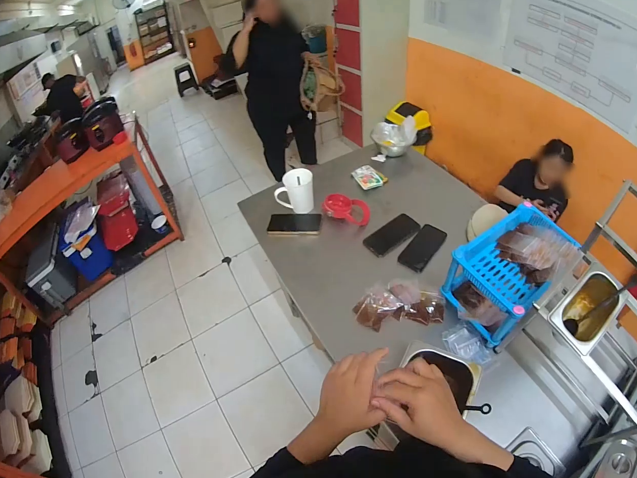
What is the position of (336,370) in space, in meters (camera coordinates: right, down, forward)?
(0.021, 0.175, 0.392)

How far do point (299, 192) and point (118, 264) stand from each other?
1650mm

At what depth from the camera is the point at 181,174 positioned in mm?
2659

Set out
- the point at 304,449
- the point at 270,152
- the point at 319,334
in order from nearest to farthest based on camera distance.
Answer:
1. the point at 304,449
2. the point at 319,334
3. the point at 270,152

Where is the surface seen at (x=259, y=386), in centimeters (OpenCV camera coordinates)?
(-30.2, 69.6, 137.2)

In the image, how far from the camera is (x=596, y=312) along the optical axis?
0.44 meters

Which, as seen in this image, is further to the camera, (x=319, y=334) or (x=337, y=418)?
(x=319, y=334)

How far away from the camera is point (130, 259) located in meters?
1.89

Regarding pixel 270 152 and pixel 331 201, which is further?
pixel 270 152

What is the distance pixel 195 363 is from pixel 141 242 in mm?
945

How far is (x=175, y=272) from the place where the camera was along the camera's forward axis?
1.90 metres

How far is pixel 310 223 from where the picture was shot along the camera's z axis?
1.01m

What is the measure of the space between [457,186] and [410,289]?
48.1 centimetres

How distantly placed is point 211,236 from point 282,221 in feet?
4.03

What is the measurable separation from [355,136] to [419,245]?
72.19 inches

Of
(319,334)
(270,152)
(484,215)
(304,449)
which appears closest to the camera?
(304,449)

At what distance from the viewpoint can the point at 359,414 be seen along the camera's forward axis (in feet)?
1.16

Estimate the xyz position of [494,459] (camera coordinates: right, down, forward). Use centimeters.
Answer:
(20.3, 27.1, 26.6)

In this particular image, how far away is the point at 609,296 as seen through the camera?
17.29 inches

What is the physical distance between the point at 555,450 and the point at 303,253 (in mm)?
827

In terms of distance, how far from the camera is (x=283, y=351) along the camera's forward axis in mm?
1486

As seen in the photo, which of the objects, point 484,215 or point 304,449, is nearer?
point 304,449

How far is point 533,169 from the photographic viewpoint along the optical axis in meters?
1.39
